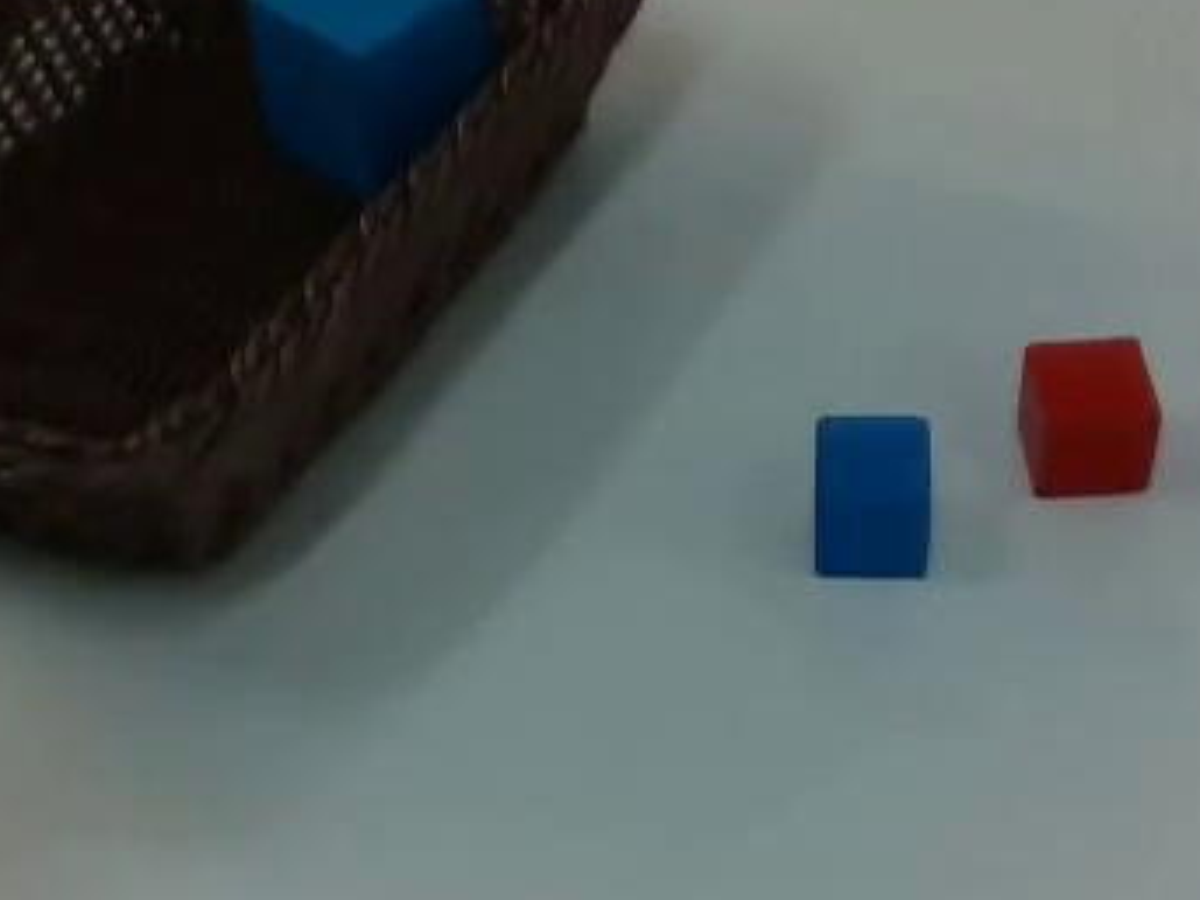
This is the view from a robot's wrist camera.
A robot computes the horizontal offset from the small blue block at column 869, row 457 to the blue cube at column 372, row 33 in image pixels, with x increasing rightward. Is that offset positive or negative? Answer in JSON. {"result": "negative"}
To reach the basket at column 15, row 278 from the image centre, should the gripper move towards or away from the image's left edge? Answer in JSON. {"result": "towards"}
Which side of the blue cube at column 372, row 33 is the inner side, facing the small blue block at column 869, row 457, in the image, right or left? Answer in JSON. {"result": "right"}
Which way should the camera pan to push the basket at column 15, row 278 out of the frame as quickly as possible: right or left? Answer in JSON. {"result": "right"}
